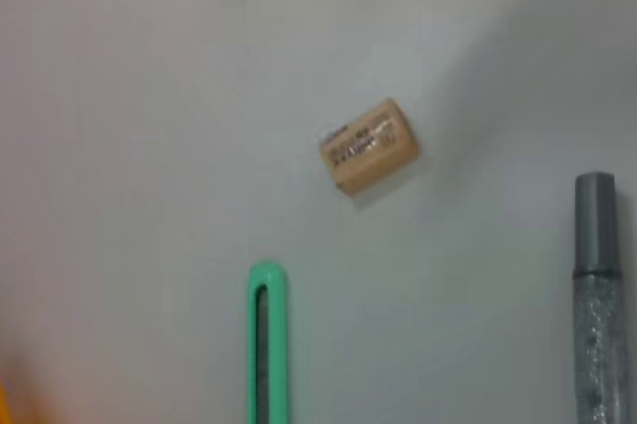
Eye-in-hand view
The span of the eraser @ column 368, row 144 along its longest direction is 3.3 cm.
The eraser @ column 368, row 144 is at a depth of 29.3 cm.
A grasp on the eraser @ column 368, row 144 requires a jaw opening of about 2.3 cm.
